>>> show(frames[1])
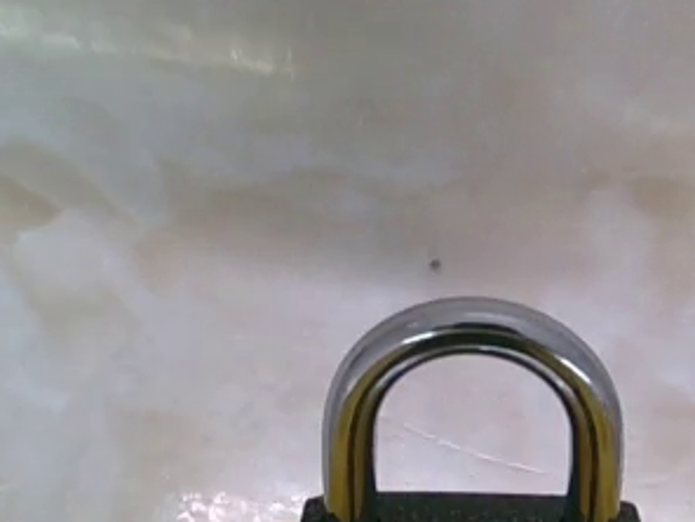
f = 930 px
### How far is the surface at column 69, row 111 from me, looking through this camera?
about 14 cm

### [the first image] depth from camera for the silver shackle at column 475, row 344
about 8 cm

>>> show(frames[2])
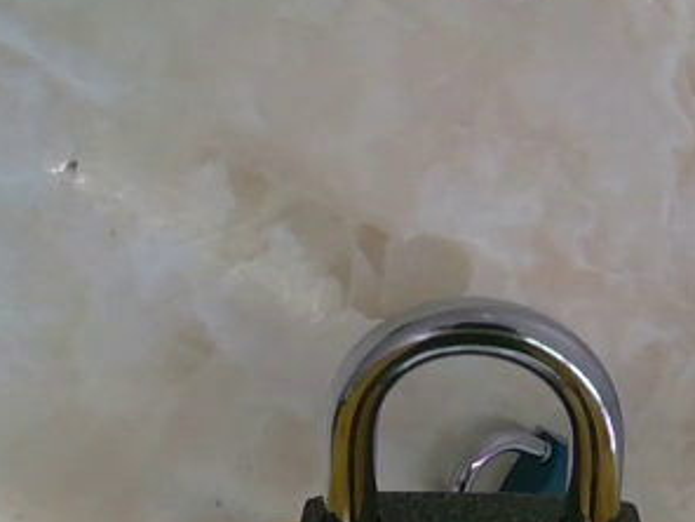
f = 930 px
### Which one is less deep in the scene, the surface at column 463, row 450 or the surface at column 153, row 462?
the surface at column 153, row 462

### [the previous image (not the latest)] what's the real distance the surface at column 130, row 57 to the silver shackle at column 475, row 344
about 8 cm

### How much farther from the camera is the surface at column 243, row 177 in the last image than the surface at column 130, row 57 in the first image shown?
7 cm

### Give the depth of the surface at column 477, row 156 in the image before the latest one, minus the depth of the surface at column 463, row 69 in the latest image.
-8 cm

